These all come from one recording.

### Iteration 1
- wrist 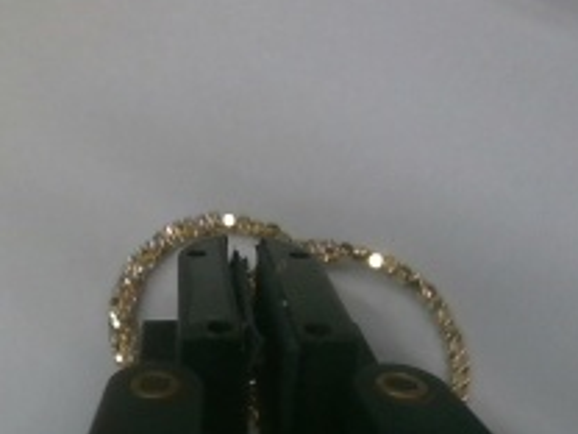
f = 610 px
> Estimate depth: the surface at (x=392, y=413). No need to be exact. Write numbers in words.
Three inches
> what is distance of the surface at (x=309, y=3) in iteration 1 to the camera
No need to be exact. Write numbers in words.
Six inches
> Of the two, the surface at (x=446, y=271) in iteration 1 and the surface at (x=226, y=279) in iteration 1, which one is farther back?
The surface at (x=446, y=271) in iteration 1

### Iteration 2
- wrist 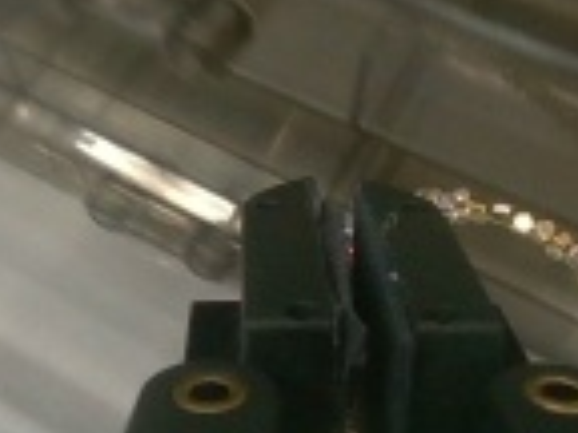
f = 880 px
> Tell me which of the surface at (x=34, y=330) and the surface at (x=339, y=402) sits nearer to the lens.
The surface at (x=339, y=402)
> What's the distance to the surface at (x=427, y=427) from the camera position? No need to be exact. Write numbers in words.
Three inches
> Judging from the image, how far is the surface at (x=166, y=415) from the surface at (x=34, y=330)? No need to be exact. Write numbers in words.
Five inches

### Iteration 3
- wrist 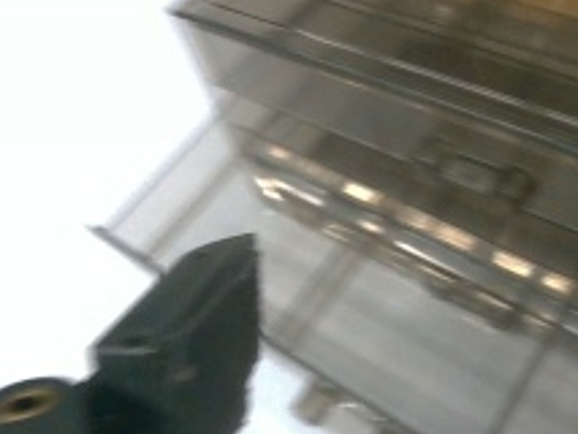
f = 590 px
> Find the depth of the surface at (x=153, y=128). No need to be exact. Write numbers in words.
Thirteen inches
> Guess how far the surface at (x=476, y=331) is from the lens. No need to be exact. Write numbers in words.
Nine inches
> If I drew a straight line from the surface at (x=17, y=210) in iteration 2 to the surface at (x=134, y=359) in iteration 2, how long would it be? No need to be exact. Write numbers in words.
Two inches

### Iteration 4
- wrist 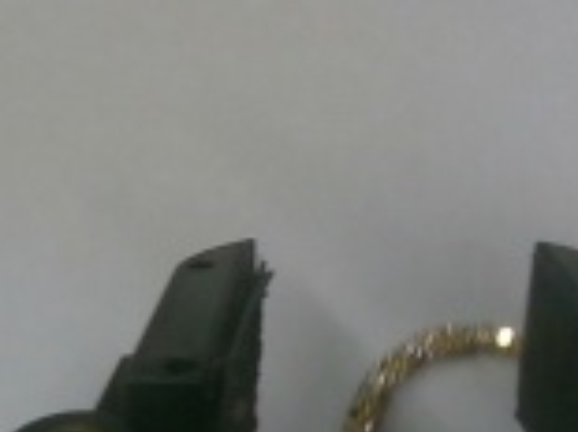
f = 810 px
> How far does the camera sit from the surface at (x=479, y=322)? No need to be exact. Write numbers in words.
Five inches

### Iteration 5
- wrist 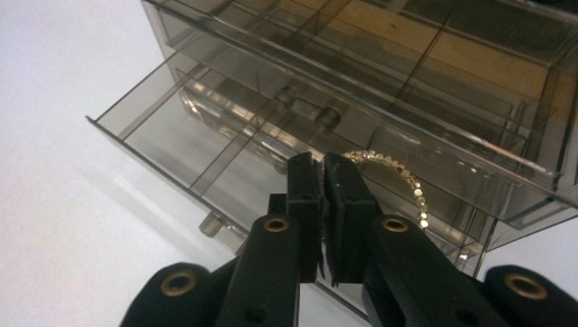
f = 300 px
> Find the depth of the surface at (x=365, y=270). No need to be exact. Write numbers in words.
Three inches
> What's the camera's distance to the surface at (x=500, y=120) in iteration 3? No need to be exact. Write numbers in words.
Six inches
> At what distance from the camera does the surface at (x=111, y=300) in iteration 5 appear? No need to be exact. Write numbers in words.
Seven inches
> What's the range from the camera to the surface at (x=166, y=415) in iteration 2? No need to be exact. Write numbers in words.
Three inches
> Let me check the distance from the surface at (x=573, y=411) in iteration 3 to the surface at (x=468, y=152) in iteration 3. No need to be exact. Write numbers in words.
Four inches
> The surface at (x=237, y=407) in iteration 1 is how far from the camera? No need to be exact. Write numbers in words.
Three inches
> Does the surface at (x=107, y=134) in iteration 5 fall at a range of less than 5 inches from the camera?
Nope
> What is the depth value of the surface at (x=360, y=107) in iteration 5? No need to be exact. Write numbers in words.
Five inches
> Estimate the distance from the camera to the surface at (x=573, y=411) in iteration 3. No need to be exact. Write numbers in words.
Seven inches
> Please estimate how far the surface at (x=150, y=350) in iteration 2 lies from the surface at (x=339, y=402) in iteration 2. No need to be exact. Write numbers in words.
Five inches
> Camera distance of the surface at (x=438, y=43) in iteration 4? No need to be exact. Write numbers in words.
Seven inches
